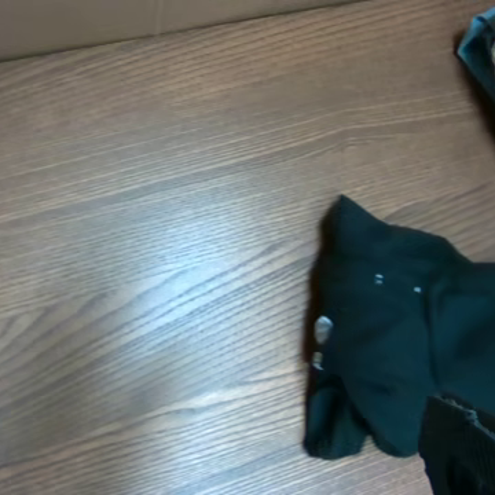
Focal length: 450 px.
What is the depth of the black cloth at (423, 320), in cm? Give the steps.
True span: about 20.8 cm
Edge pixels: (410, 454), (432, 235)
Apparent span = sqrt((432 - 410)^2 + (454 - 235)^2) = 220 px
Distance = focal length * true span / apparent span = 450 * 20.8 / 220 = 42.5 cm
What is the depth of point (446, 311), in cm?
40.6
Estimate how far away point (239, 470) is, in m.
0.42
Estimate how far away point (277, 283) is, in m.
0.46
